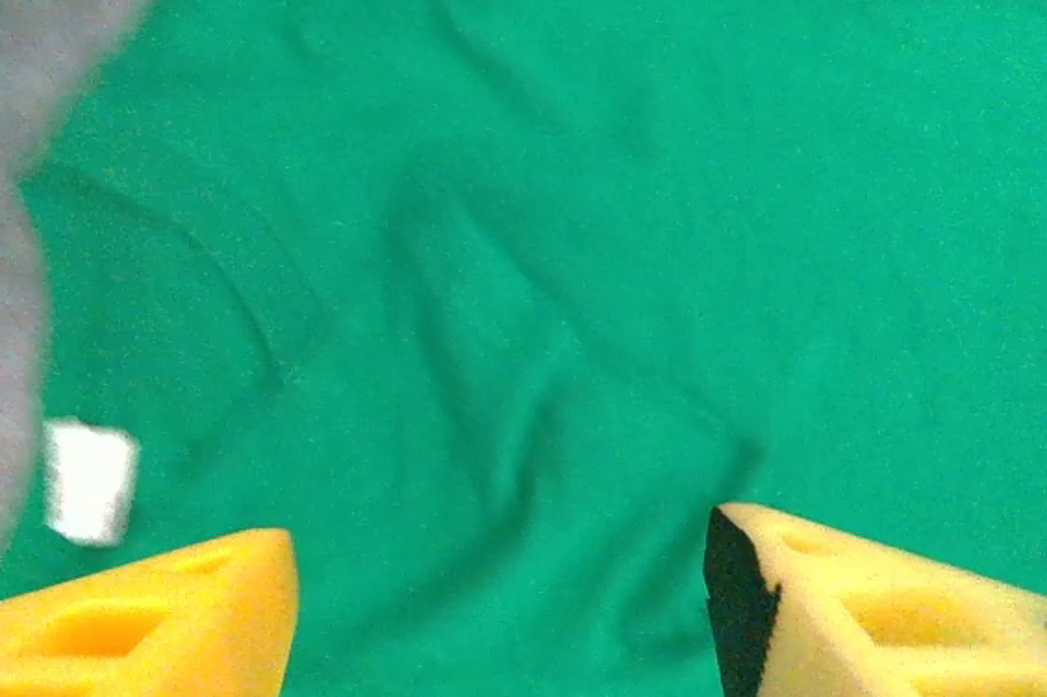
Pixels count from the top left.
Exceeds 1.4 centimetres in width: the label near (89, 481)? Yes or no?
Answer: yes
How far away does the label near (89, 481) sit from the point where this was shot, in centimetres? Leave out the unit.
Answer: 21.5
